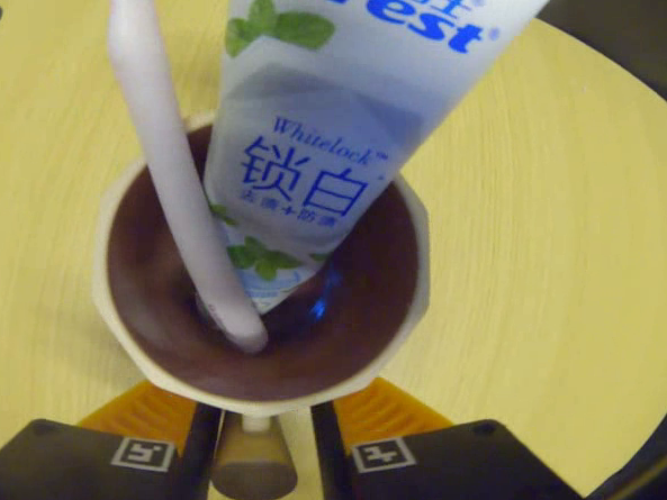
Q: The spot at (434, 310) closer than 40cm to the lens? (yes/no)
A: yes
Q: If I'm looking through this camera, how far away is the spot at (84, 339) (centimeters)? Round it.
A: 15cm
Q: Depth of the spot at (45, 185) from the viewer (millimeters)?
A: 156mm
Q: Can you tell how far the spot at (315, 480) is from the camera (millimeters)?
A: 165mm
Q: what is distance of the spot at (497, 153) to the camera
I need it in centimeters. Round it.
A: 22cm
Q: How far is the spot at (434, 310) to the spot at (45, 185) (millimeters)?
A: 230mm
